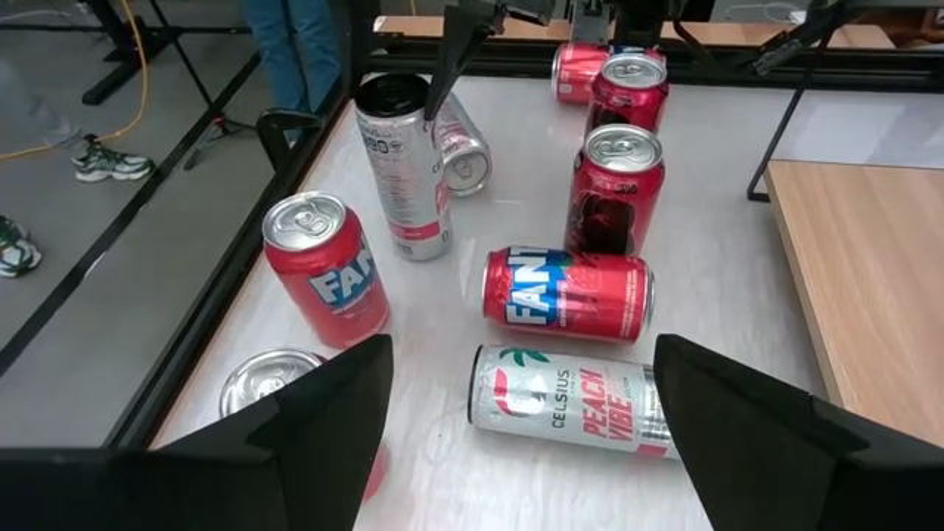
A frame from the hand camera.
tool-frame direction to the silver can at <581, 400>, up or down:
down
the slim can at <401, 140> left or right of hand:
left
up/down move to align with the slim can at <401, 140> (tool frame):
27 mm up
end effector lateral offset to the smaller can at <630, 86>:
114 mm to the right
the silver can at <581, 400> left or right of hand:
right
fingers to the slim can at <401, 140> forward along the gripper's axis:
243 mm
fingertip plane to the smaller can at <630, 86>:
319 mm
